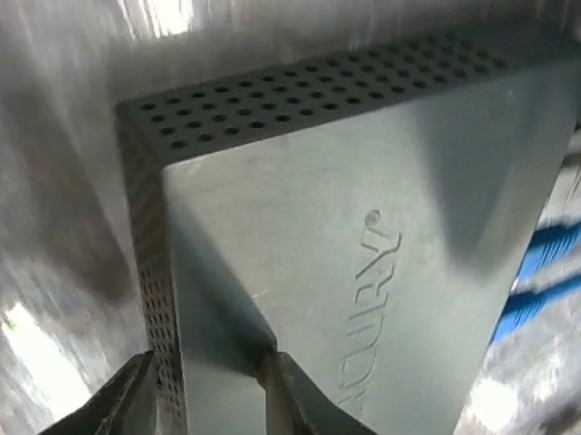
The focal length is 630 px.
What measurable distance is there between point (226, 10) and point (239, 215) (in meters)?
0.038

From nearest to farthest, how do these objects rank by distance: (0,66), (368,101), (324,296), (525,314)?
1. (0,66)
2. (368,101)
3. (324,296)
4. (525,314)

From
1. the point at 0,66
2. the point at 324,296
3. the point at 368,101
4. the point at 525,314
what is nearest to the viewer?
the point at 0,66

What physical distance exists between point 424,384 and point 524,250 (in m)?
0.048

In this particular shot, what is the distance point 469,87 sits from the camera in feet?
0.430

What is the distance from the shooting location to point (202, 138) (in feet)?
0.370

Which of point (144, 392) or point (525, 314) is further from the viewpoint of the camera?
point (525, 314)

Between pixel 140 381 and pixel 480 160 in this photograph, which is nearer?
pixel 140 381

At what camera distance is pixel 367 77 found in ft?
0.430

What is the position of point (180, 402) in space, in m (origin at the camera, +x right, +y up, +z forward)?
(-0.026, -0.044, 0.144)

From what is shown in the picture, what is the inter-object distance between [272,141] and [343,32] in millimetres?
37

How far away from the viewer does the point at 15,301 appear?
13.1cm

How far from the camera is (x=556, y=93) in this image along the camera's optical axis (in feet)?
0.476

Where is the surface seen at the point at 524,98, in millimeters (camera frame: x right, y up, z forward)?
(48, 25, 141)

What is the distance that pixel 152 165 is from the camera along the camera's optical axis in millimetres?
109

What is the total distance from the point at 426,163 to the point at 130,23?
0.066 meters

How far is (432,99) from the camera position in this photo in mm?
128

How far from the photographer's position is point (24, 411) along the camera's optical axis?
15.1cm

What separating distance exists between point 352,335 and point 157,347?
0.049m

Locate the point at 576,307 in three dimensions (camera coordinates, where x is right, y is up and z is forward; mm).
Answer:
(121, -39, 279)

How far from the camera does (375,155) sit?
128 mm

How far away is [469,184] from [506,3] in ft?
0.144

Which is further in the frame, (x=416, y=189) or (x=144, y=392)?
(x=416, y=189)
